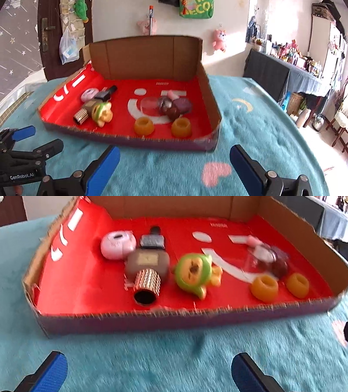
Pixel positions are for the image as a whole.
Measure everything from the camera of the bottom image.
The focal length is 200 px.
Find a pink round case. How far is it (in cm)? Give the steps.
Location: (116, 246)
Edge pixels: (100, 245), (136, 245)
Apparent span = 136 - 100 = 36 px
Physical span ≈ 4.6 cm
Depth = focal length × physical span / apparent span = 200 × 4.6 / 36 = 25.6 cm
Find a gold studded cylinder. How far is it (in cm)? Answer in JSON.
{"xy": [147, 287], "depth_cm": 18.4}
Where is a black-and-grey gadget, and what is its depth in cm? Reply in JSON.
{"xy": [151, 241], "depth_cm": 25.2}
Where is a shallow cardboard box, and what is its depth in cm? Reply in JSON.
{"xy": [215, 314], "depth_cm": 14.9}
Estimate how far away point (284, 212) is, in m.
0.273
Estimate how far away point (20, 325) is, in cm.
17.7
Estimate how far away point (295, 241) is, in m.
0.259
